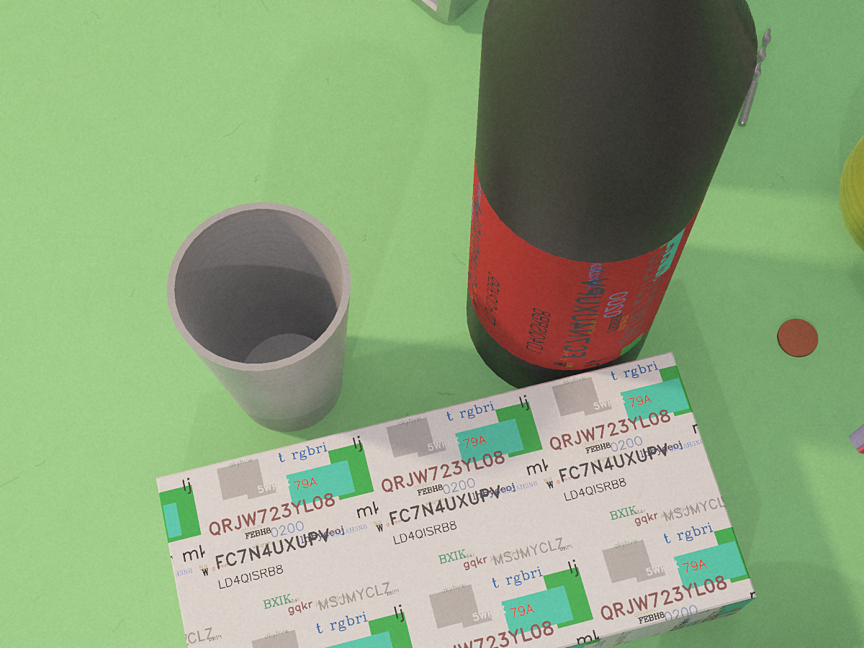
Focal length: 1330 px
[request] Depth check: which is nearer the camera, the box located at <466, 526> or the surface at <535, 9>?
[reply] the surface at <535, 9>
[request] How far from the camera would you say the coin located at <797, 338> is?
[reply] 63.3 centimetres
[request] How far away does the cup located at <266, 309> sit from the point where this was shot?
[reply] 60.8 centimetres
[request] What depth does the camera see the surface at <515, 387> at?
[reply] 62.5 centimetres
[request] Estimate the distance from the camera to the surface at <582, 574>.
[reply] 54.9 centimetres
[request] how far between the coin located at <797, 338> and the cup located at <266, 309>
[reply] 25.2 centimetres
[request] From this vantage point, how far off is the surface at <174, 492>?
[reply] 56.3 centimetres
